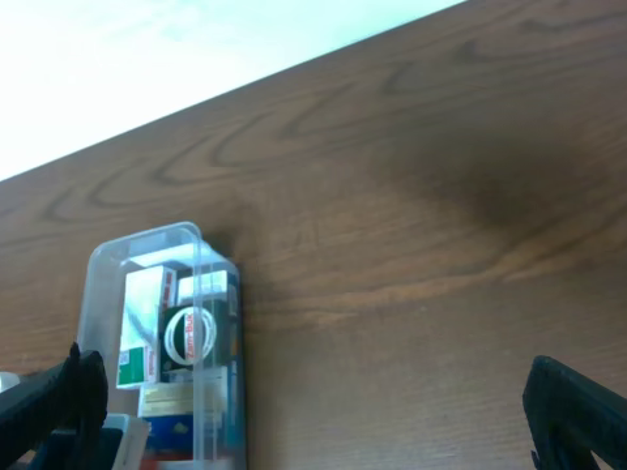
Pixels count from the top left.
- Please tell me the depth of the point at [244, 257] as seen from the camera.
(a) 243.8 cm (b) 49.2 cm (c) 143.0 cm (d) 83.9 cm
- b
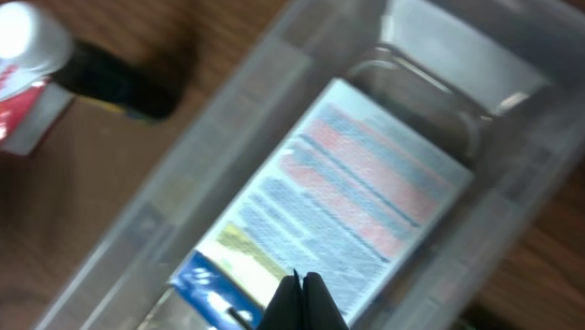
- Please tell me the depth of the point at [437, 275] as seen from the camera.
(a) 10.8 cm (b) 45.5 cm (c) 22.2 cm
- c
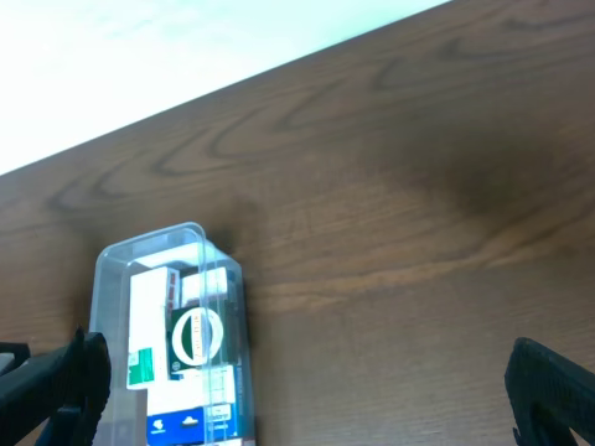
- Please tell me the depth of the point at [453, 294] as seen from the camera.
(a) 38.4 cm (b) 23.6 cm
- a
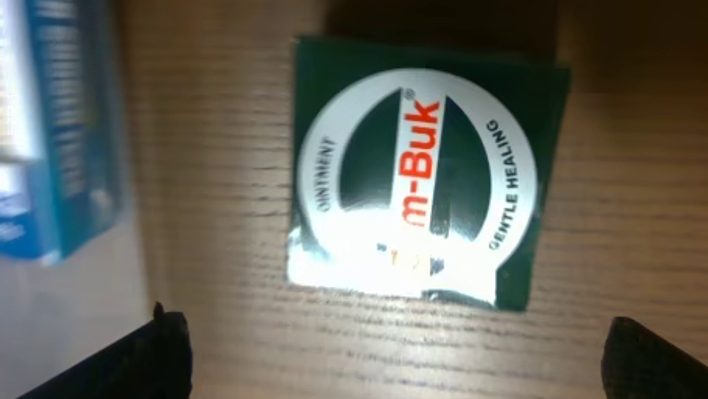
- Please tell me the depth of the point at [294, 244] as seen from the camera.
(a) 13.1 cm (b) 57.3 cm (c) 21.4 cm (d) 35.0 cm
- a
